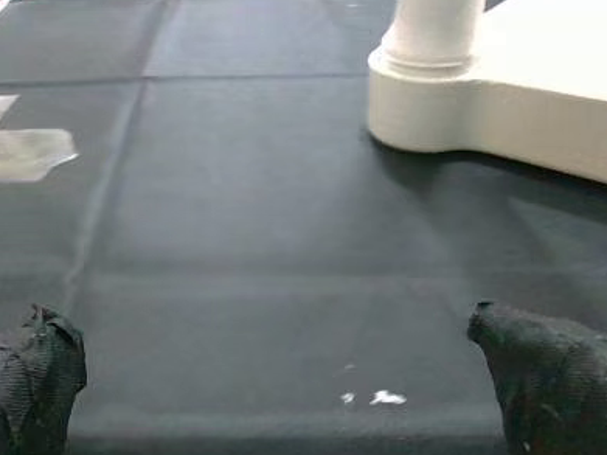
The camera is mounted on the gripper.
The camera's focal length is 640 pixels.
camera depth of the point at (398,258)	242mm
the point at (440,258) to the point at (480,154) dist	92mm
distance camera to the point at (207,89)	386mm
the point at (398,258) ↔ the point at (207,89) distance	197mm
d(the point at (216,319), the point at (297,42))	296mm
how much farther the point at (297,42) is than the point at (440,258)	215mm
